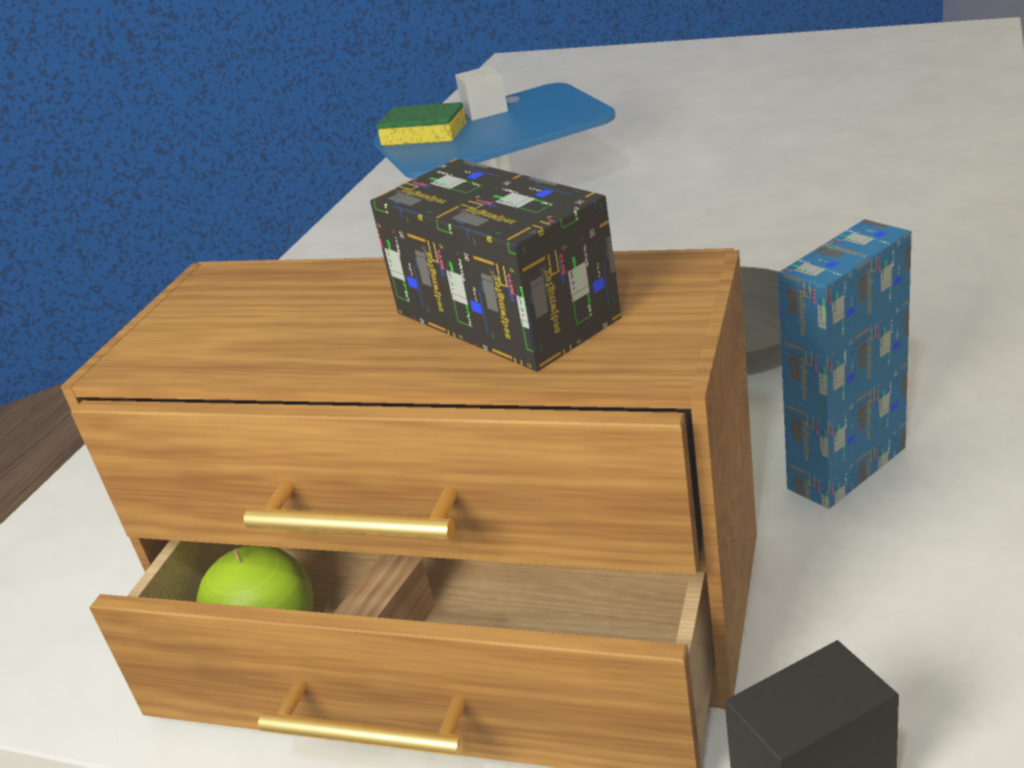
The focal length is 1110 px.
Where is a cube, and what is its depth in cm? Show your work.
Location: (481, 92)
Edges: (476, 69), (487, 115)
Size in the image = sqrt((487 - 476)**2 + (115 - 69)**2) = 47 px
True size ~ 5.5 cm
Distance = focal length * true size / size in the image = 1110 * 5.5 / 47 = 129.9 cm
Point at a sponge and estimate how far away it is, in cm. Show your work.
Location: (421, 124)
Edges: (377, 127), (465, 121)
Size in the image = sqrt((465 - 377)**2 + (127 - 121)**2) = 88 px
True size ~ 9.9 cm
Distance = focal length * true size / size in the image = 1110 * 9.9 / 88 = 124.9 cm
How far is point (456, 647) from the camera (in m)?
0.594
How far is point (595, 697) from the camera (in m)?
0.586
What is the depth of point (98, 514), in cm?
93.4
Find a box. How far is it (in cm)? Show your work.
Location: (845, 359)
Edges: (838, 501), (845, 231)
Size in the image = sqrt((845 - 838)**2 + (501 - 231)**2) = 270 px
True size ~ 19.2 cm
Distance = focal length * true size / size in the image = 1110 * 19.2 / 270 = 78.9 cm
